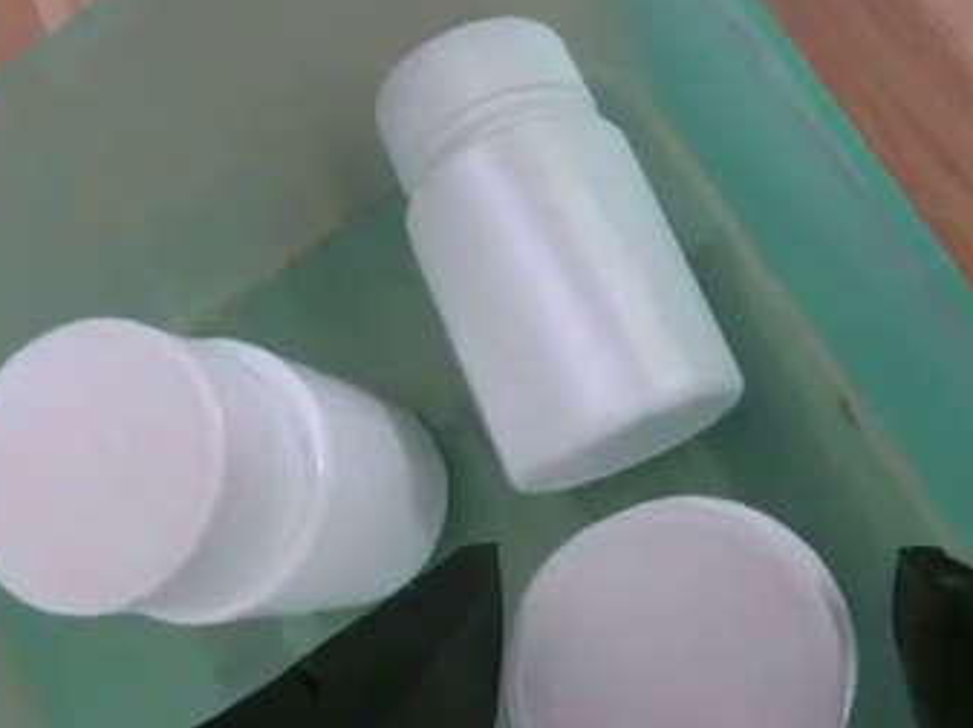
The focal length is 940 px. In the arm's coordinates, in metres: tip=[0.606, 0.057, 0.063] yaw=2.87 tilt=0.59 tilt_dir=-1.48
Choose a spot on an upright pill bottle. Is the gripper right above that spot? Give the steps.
Upright pill bottle: at (679, 674)
Where the gripper would land: (716, 580)
Gap right in the picture ≈ -0.002 m
Gap up in the picture ≈ -0.010 m
Picture right, in the arm's axes = (cos(yaw), sin(yaw)) = (cos(2.87), sin(2.87)) = (-0.963, 0.268)
Picture up, in the arm's axes = (-sin(yaw), cos(yaw)) = (-0.268, -0.963)
Move = gap right · picture right + gap up · picture up = -0.002 · (-0.963, 0.268) + (-0.010) · (-0.268, -0.963) = (0.005, 0.009) m
New position = tip + move = (0.606, 0.057) + (0.005, 0.009) = (0.611, 0.066) m
Distance to move = √(0.005² + 0.009²) = 0.010 m
Lined up (within 0.02 m)? 0.010 < 0.02, so yes
